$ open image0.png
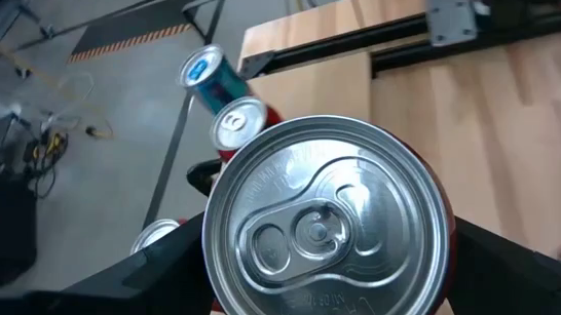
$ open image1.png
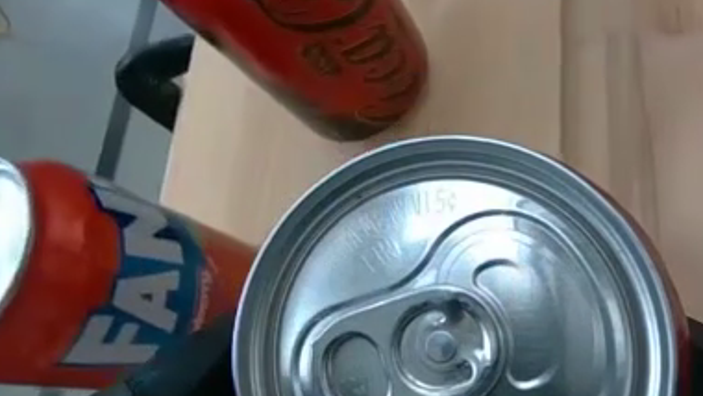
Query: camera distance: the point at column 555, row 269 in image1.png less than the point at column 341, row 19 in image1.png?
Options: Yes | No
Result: Yes
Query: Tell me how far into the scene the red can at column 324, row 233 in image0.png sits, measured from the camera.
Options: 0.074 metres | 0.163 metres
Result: 0.074 metres
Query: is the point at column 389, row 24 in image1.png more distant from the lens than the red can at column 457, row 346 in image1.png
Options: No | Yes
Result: Yes
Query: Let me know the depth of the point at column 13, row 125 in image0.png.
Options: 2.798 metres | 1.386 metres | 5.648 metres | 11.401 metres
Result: 2.798 metres
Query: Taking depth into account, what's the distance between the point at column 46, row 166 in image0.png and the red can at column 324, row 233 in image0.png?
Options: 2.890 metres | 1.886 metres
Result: 2.890 metres
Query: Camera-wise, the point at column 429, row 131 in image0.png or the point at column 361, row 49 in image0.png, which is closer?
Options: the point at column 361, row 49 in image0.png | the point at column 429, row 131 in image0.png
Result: the point at column 429, row 131 in image0.png
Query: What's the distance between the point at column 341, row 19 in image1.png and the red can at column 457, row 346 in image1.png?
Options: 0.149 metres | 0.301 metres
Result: 0.149 metres
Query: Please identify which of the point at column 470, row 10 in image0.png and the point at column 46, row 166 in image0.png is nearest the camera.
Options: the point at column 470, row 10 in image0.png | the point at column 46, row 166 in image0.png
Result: the point at column 470, row 10 in image0.png
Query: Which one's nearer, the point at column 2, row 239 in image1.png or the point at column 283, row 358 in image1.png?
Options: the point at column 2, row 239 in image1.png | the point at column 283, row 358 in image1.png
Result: the point at column 283, row 358 in image1.png
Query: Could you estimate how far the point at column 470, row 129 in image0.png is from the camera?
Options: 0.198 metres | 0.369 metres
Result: 0.369 metres
